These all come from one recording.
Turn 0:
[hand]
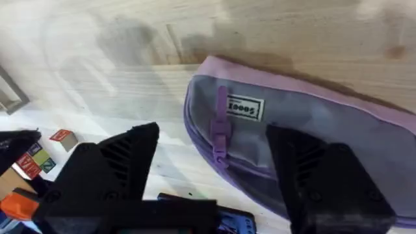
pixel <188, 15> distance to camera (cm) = 23.1
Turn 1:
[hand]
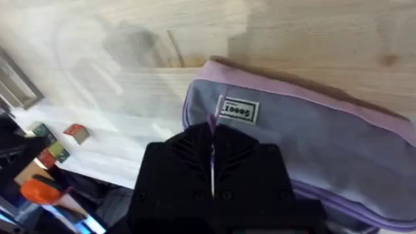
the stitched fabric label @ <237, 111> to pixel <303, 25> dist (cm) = 9.3
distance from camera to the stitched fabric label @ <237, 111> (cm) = 22.4
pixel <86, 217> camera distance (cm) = 139.8
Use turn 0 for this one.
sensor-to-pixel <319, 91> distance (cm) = 20.2
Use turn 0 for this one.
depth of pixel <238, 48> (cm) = 23.4
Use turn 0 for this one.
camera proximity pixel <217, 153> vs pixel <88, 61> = pixel <217, 153>
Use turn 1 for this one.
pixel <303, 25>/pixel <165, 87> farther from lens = pixel <165, 87>
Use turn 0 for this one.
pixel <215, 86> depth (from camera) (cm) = 21.7
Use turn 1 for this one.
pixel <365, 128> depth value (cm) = 19.2
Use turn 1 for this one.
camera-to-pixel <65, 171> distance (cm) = 117.1
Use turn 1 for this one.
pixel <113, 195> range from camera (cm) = 237.2
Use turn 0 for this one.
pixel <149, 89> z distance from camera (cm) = 31.4
